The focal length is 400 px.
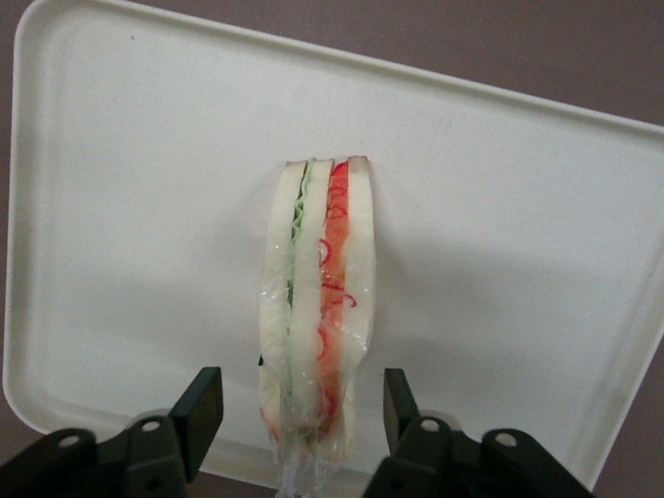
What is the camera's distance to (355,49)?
211mm

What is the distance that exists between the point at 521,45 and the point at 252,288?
198mm

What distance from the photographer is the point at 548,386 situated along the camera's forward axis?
246 millimetres

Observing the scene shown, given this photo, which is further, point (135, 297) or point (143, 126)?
point (135, 297)

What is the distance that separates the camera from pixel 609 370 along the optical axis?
0.794 feet

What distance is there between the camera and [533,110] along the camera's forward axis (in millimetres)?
212

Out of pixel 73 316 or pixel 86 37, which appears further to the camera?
pixel 73 316

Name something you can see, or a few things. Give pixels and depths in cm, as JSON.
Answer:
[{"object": "tray", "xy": [125, 156], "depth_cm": 23.0}, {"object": "sandwich", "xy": [316, 311], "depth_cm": 16.6}]

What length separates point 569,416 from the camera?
25.0cm

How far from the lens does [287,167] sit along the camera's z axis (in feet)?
0.72

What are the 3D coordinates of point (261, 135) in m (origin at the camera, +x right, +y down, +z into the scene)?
(-0.040, -0.066, 0.223)

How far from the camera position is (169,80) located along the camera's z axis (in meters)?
0.22

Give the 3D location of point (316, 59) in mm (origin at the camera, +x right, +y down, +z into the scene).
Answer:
(-9, -103, 213)

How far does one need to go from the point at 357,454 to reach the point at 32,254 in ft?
0.79

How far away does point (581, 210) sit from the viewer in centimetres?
22.2

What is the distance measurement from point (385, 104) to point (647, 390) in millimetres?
233

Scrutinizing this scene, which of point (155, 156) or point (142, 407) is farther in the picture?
point (142, 407)

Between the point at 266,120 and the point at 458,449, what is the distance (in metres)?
0.18
